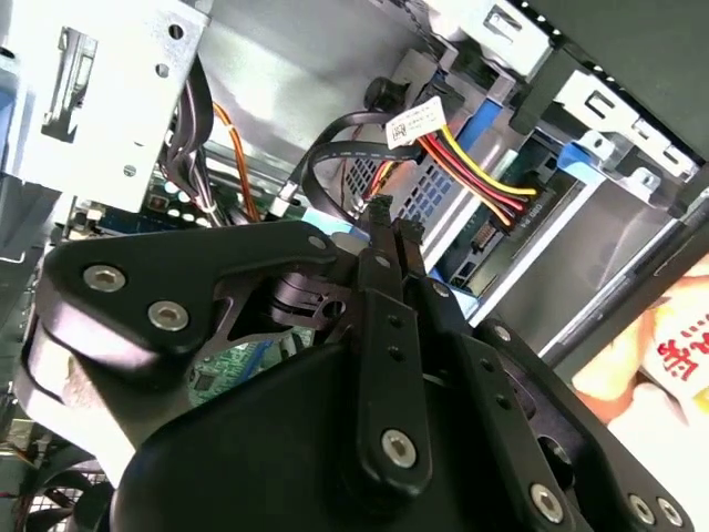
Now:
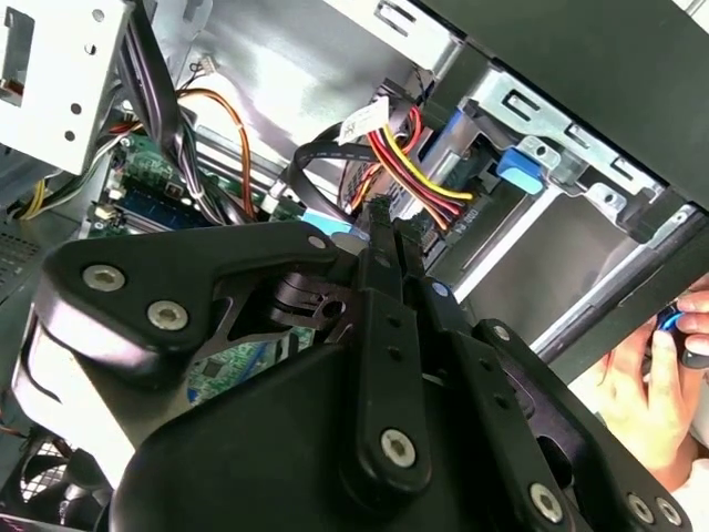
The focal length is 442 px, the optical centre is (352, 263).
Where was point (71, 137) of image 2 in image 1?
[131, 172]
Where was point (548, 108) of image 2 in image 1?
[622, 105]
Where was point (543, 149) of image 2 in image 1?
[600, 141]
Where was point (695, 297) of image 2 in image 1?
hidden
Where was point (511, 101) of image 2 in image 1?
[592, 101]
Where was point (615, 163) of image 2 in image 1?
[666, 150]
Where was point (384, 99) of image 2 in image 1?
[436, 99]
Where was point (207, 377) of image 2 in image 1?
[199, 391]
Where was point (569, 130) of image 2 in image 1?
[636, 124]
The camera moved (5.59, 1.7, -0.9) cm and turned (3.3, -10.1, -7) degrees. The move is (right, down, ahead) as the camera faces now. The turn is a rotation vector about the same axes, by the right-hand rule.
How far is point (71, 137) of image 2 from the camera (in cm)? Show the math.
In image 1: (131, 172)
Lens distortion: small
Without the rotation = (131, 172) rotated by (-3.3, 10.1, 7) degrees = (233, 184)
Shift in x = 233 − 71 = 162 px
Pixels from centre = 233 − 352 = -119 px
Depth = (focal length × move right − pixels from centre × move ahead) ÷ shift = (442 × 5.59 − (-119) × (-0.9)) ÷ 162 = (2470.78 − 107.1) ÷ 162 = 2363.68 ÷ 162 = 14.6 cm
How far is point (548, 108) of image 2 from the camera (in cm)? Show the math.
In image 1: (622, 105)
Lens distortion: small
Without the rotation = (622, 105) rotated by (-3.3, 10.1, 7) degrees = (756, 156)
Shift in x = 756 − 548 = 208 px
Pixels from centre = 756 − 352 = 404 px
Depth = (focal length × move right − pixels from centre × move ahead) ÷ shift = (442 × 5.59 − 404 × (-0.9)) ÷ 208 = (2470.78 − (-363.6)) ÷ 208 = 2834.38 ÷ 208 = 13.6 cm
